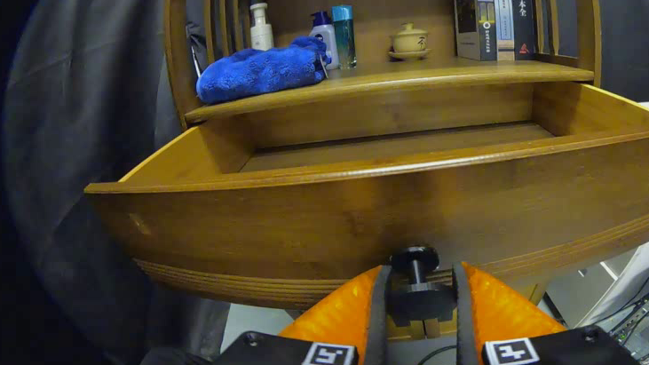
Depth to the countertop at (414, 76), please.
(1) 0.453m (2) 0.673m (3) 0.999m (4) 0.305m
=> 4
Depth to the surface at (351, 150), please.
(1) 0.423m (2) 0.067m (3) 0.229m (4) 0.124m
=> 1
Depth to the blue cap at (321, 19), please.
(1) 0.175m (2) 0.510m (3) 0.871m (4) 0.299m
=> 2
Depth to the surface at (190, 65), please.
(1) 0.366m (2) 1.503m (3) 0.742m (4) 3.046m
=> 1
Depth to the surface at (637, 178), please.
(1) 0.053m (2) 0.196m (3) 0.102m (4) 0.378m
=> 3
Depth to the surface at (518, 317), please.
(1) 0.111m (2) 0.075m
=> 2
